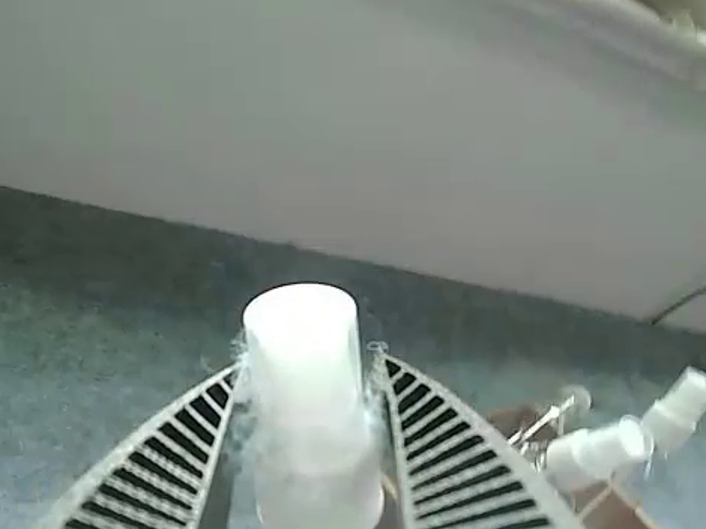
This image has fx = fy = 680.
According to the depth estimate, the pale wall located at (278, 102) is 45.5 cm from the camera.
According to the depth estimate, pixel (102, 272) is 42.9 cm from the camera.
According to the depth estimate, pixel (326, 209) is 52.4 cm from the camera.
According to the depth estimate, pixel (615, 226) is 61.0 cm from the camera.
